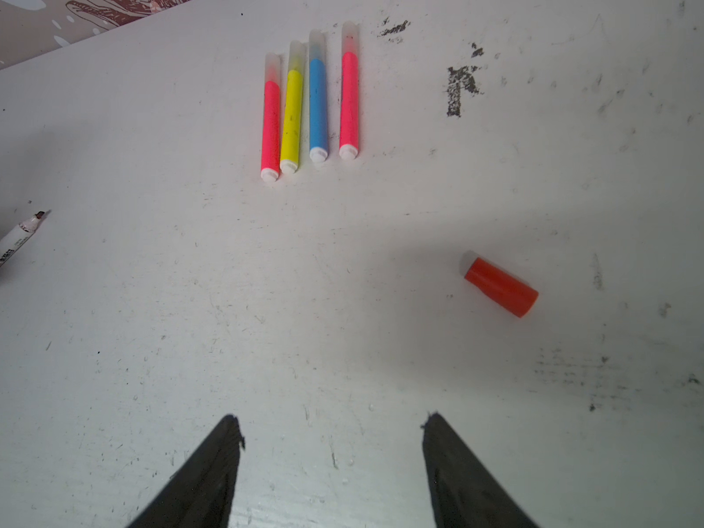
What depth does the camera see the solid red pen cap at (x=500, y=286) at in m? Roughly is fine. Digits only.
0.18
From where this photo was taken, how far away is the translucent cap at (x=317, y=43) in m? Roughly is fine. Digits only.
0.29
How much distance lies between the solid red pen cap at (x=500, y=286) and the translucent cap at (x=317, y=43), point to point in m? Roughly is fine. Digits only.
0.27
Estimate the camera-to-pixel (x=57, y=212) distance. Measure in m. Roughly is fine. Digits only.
0.32
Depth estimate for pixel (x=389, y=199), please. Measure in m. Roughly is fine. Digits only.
0.23
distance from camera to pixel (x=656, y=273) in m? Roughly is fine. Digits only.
0.18
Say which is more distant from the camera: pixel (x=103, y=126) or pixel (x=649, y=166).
pixel (x=103, y=126)
